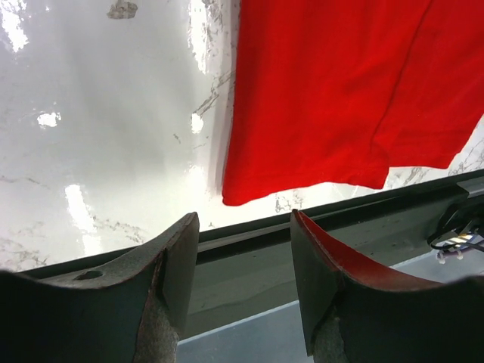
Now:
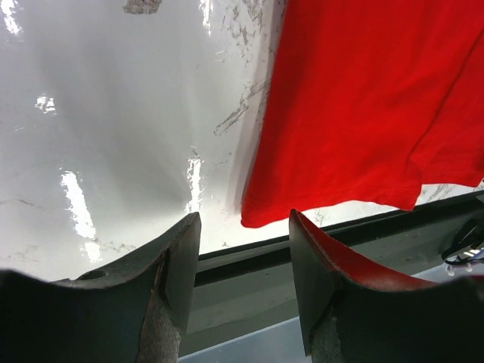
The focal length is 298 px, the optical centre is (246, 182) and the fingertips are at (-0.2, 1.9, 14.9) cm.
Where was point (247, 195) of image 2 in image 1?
[226, 175]
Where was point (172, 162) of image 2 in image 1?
[157, 145]
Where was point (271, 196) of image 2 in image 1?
[248, 176]
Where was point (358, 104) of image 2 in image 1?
[316, 91]
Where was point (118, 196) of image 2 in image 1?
[111, 176]
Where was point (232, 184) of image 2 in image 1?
[212, 165]
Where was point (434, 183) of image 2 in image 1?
[403, 165]
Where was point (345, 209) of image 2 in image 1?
[322, 192]
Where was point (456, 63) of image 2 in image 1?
[401, 51]
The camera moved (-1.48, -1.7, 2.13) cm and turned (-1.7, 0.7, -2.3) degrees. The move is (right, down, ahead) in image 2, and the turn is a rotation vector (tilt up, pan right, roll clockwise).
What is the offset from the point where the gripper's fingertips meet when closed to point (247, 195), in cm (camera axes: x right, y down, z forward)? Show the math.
Match in image 1: (226, 175)
Lens distortion: small
Corrected for the turn = (226, 175) rotated by (1.7, -0.7, 2.3) degrees = (223, 165)
Shift in y = 165 − 195 = -30 px
Pixels from centre = 165 − 182 = -17 px
Depth = (focal length × move down − pixels from centre × move ahead) ÷ shift = (298 × (-1.7) − (-17) × 2.13) ÷ (-30) = (-506.6 − (-36.21)) ÷ (-30) = -470.39 ÷ (-30) = 15.7 cm
Right of the camera = (x − centre x) × depth ÷ focal length = (247 − 246) × 15.7 ÷ 298 = 0.1 cm
Down from the camera = (y − centre y) × depth ÷ focal length = (195 − 182) × 15.7 ÷ 298 = 0.7 cm
From the fingertips = (right, down, depth) − fingertips = (0.1, 0.7, 15.7) − (-0.2, 1.9, 14.9) = (0.3, -1.2, 0.8) cm
Would closing now pinch that exact spot? maybe
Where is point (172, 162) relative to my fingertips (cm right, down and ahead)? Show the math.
Match in image 1: (157, 145)
Lens distortion: small
Corrected for the turn = (157, 145) rotated by (1.7, -0.7, 2.3) degrees = (154, 132)
Shift in y = 132 − 162 = -30 px
Pixels from centre = 132 − 182 = -50 px
Depth = (focal length × move down − pixels from centre × move ahead) ÷ shift = (298 × (-1.7) − (-50) × 2.13) ÷ (-30) = (-506.6 − (-106.5)) ÷ (-30) = -400.1 ÷ (-30) = 13.3 cm
Right of the camera = (x − centre x) × depth ÷ focal length = (172 − 246) × 13.3 ÷ 298 = -3.3 cm
Down from the camera = (y − centre y) × depth ÷ focal length = (162 − 182) × 13.3 ÷ 298 = -0.9 cm
From the fingertips = (right, down, depth) − fingertips = (-3.3, -0.9, 13.3) − (-0.2, 1.9, 14.9) = (-3.1, -2.8, -1.6) cm
Would closing now pinch that exact spot? no
